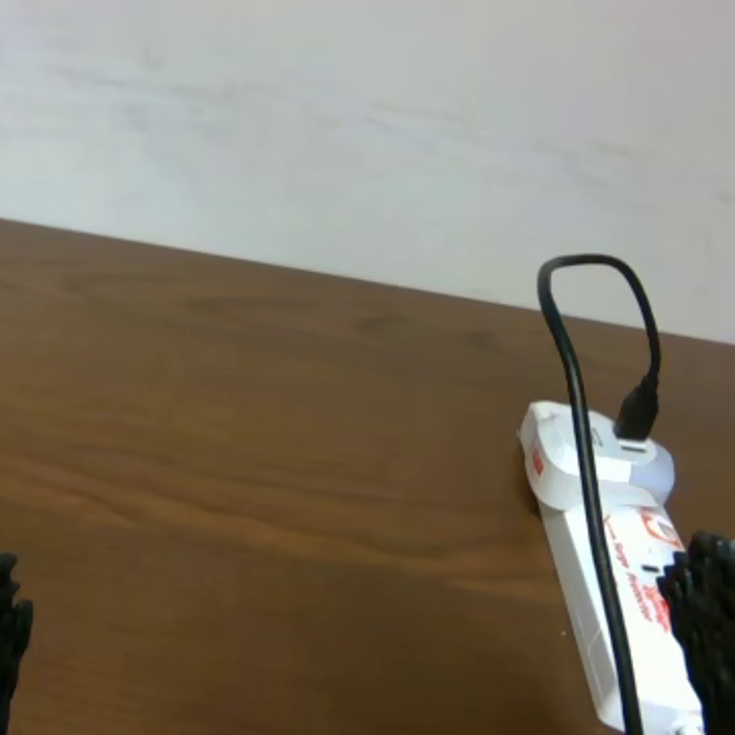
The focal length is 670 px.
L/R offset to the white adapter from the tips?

right 0.152 metres

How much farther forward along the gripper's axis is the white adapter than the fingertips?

around 0.209 metres

